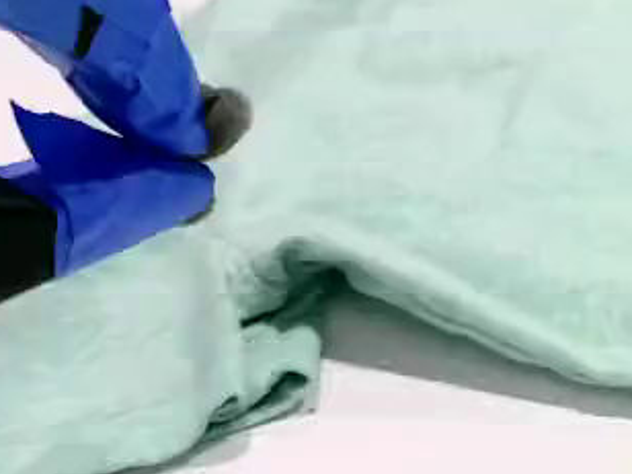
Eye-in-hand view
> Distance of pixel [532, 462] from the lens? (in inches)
The depth is 5.1 inches.
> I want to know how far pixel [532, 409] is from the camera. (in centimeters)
I'd say 13.8 centimeters.
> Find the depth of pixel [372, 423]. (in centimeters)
About 14.4 centimeters from the camera.
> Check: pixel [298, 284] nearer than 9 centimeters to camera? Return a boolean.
false
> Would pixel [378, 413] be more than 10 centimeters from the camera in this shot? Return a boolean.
true
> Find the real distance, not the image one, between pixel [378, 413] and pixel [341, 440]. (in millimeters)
I get 8 millimeters.
